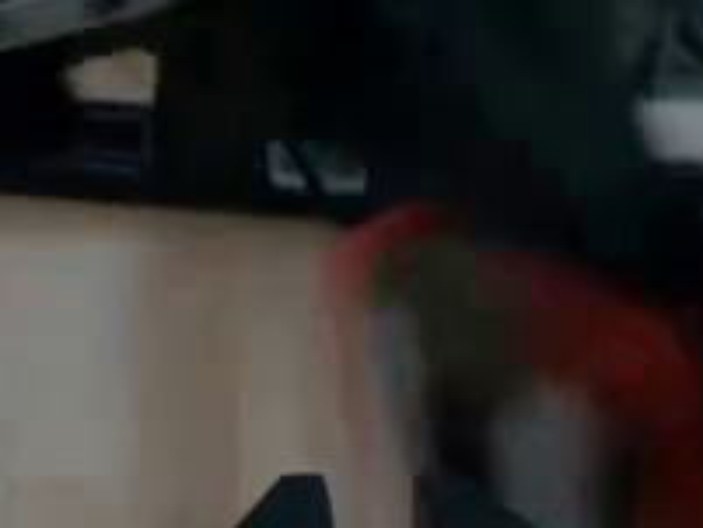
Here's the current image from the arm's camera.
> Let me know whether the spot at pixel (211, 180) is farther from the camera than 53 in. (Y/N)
N.
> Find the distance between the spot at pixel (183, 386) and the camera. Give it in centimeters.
Roughly 47.2 cm.
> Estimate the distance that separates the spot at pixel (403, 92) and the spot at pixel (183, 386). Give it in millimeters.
Roughly 321 mm.
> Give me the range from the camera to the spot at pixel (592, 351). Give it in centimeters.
Roughly 15.4 cm.
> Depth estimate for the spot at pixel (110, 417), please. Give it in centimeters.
Roughly 44.9 cm.
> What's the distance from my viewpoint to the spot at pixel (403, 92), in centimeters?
Roughly 17.0 cm.
